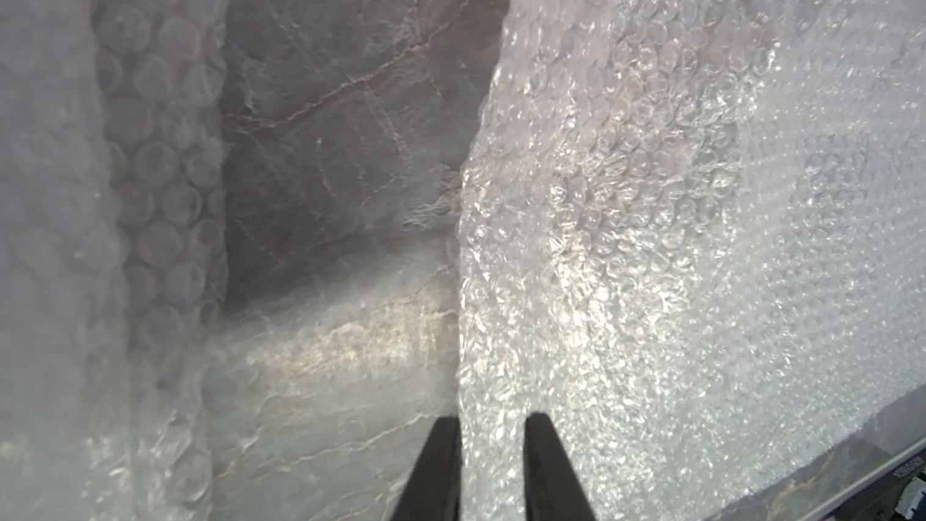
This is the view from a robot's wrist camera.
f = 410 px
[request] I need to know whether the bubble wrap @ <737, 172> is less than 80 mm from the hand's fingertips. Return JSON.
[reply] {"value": false}
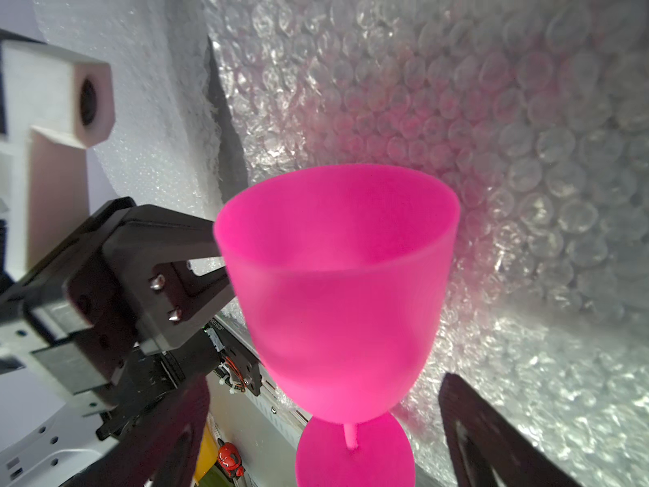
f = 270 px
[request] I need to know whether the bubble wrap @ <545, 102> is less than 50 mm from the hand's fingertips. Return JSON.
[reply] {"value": false}
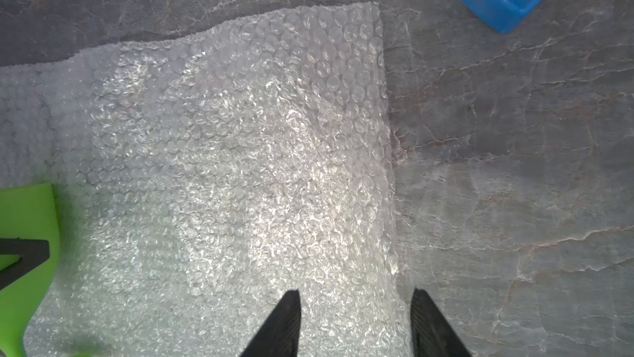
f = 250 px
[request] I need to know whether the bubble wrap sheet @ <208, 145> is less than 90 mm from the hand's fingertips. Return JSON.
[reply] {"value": false}
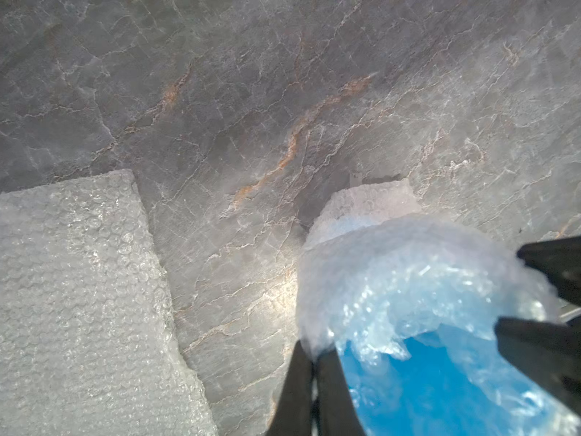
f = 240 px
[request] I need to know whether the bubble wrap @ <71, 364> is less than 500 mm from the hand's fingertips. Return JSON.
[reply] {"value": true}
